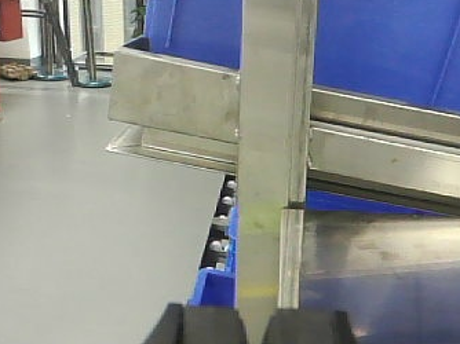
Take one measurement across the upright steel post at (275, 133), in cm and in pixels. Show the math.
Actual span ~ 6.1 cm
Edges: (239, 131), (308, 135)
Span in the image = sqrt((308 - 239)**2 + (135 - 131)**2) = 69 px
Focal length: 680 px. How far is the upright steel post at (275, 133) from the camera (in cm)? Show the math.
Depth = focal length * actual span / span in the image = 680 * 6.1 / 69 = 60.1 cm
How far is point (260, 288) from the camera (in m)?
0.533
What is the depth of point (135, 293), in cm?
207.5
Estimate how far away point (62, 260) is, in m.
2.271
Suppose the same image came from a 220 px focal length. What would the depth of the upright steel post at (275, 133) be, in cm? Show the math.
Depth = focal length * actual span / span in the image = 220 * 6.1 / 69 = 19.4 cm
